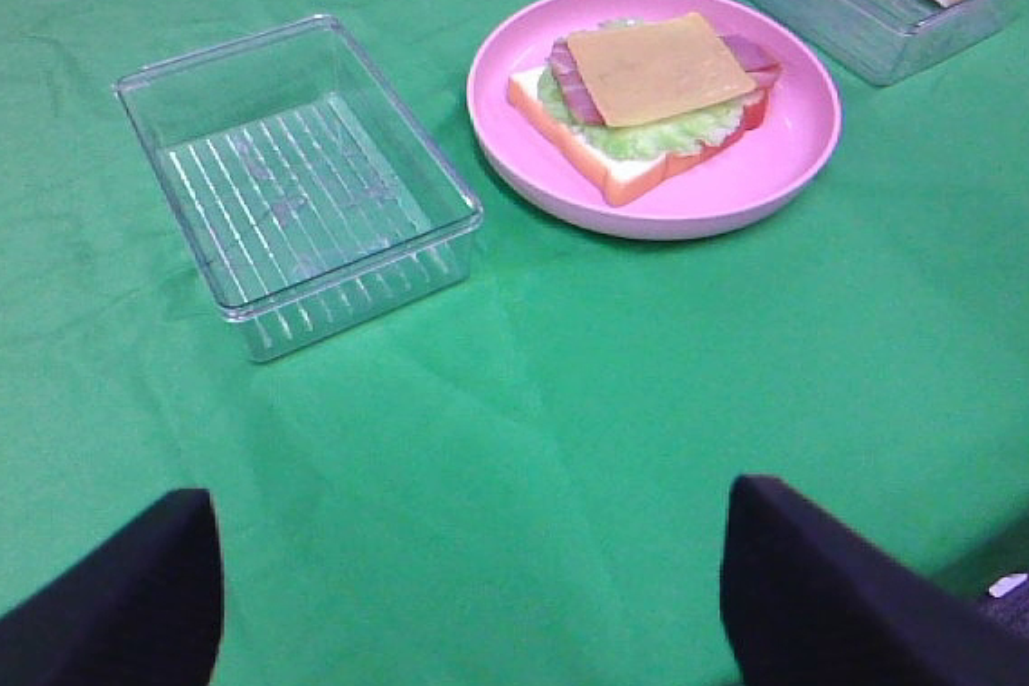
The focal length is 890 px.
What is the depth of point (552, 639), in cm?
35.2
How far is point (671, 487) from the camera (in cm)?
39.2
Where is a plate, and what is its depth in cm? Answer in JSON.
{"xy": [756, 176], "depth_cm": 50.3}
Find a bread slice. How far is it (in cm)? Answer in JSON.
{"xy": [621, 178], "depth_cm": 48.0}
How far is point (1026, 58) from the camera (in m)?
0.576
